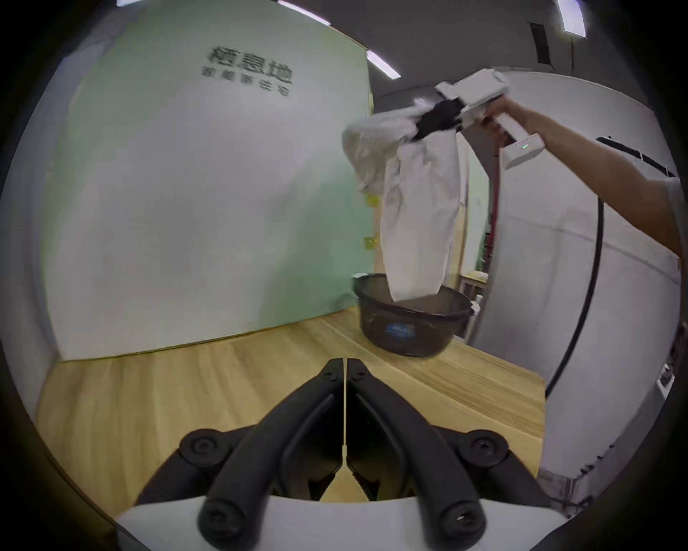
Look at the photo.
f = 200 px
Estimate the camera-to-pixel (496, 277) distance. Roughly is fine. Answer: It's 70 cm away.
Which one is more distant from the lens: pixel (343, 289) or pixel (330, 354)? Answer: Probably pixel (343, 289).
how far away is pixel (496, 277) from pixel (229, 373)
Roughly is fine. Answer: Best guess: 95 cm.
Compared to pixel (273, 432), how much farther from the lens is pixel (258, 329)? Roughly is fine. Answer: It's 48 cm farther away.
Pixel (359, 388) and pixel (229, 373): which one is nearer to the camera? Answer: Closer: pixel (359, 388)
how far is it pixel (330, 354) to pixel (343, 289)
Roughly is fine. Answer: The distance is about 29 cm.
